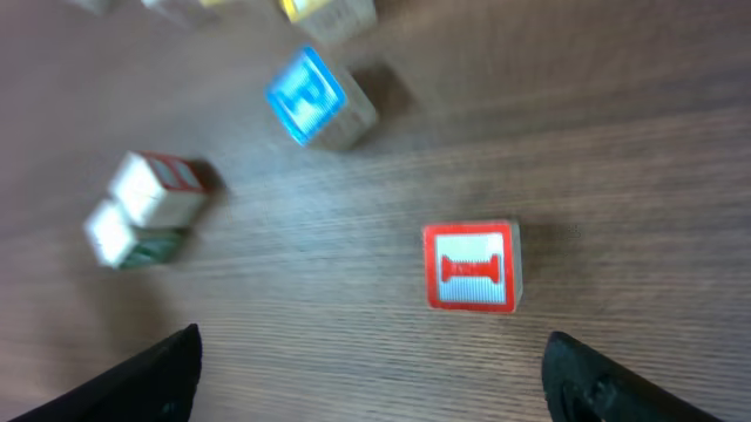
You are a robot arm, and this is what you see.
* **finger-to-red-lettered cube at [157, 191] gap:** 0.159 meters
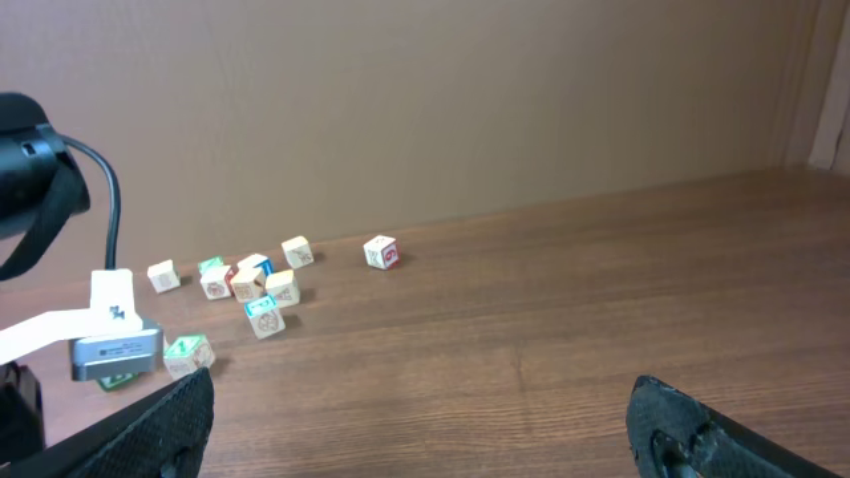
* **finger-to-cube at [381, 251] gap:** 0.429 meters
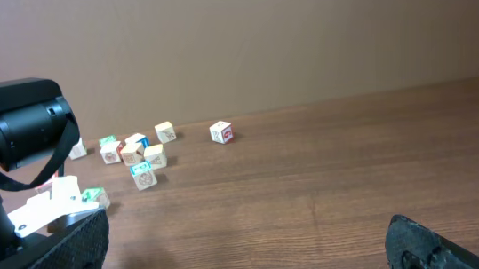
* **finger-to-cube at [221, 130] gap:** 0.427 meters
